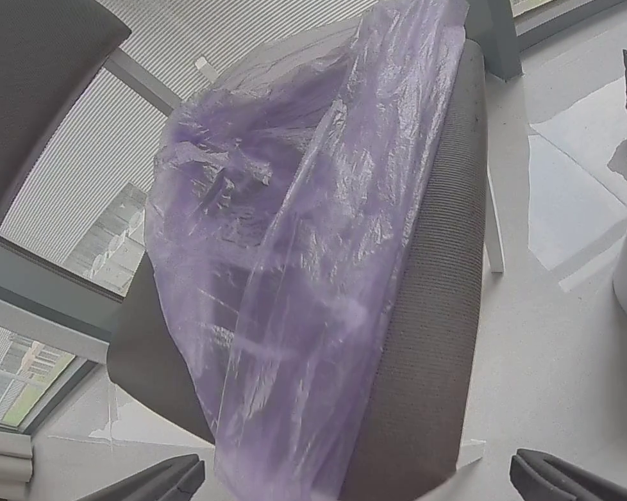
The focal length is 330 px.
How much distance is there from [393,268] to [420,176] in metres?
0.060

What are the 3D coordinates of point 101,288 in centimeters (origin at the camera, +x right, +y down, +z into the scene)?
(-75.7, 11.7, 108.4)

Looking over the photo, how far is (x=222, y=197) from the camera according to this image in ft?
0.859

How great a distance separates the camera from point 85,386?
130.6 centimetres

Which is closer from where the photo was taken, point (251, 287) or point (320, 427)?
point (320, 427)

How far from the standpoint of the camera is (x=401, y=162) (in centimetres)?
19.1

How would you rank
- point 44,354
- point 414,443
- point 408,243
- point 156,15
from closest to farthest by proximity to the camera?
1. point 414,443
2. point 408,243
3. point 156,15
4. point 44,354

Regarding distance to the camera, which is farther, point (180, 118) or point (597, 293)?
point (597, 293)

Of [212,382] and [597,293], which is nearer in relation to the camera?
[212,382]

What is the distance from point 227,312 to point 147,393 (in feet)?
0.480

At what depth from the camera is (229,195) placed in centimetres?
26.0

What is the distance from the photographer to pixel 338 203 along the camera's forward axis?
0.617 feet

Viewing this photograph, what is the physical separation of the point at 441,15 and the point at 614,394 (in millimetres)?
560

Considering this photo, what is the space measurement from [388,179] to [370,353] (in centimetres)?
9.8

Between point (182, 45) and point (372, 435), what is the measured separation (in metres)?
0.854

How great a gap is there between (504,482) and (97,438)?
1.421 metres

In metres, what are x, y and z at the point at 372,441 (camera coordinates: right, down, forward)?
(0.027, 0.089, 0.138)

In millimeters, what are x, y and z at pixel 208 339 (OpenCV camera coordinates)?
(-62, 51, 188)

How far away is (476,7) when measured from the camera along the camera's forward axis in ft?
2.213

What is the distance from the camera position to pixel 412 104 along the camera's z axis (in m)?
0.211

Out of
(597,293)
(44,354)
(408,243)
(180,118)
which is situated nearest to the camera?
(408,243)

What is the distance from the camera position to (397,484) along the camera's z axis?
12.8cm

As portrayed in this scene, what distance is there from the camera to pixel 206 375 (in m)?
0.179
